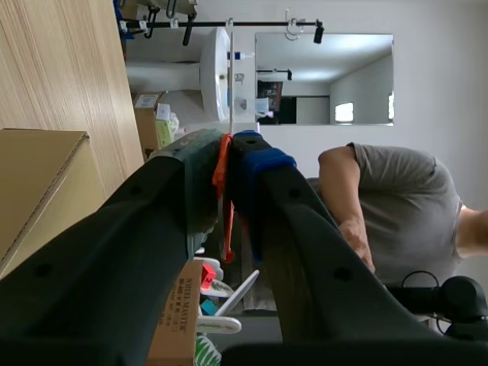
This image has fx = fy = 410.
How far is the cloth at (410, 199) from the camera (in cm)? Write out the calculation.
Real size ≈ 33.6 cm
Edges: (400, 147), (424, 270)
Apparent size = √((424 − 400)² + (270 − 147)²) = 125 px
Distance = focal length × real size / apparent size = 410 × 33.6 / 125 = 110.2 cm
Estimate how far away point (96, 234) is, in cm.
7.0
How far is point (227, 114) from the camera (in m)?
2.462
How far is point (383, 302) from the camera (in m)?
0.059
